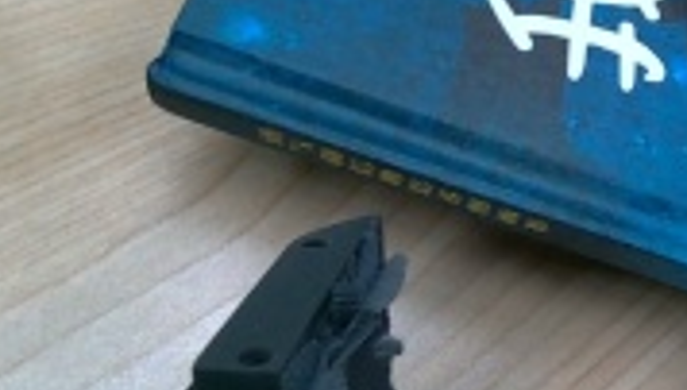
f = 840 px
Query: Can you tell how far the blue book @ [488, 17] is from the camera? A rough figure will do.
Result: around 14 centimetres
Query: Compute the norm of the vector from the spot at pixel [607, 368] to the blue book @ [488, 17]. A rough figure will do.
Result: around 7 centimetres
Query: Which is nearer to us in this shot, the spot at pixel [245, 175] or the spot at pixel [631, 195]?
Result: the spot at pixel [631, 195]
Query: Length of the straight line joining the spot at pixel [623, 252] and the spot at pixel [13, 322]? A rough figure will do.
Result: around 10 centimetres
Query: From this vantage point, how far off is the spot at pixel [492, 252]? A rough figure will do.
Result: around 16 centimetres
Query: In terms of depth, which comes first from the camera: the spot at pixel [623, 252] or the spot at pixel [140, 206]?
Result: the spot at pixel [623, 252]
Query: How far is the spot at pixel [492, 252] located from the spot at pixel [631, 195]? A rough figure will do.
Result: around 3 centimetres
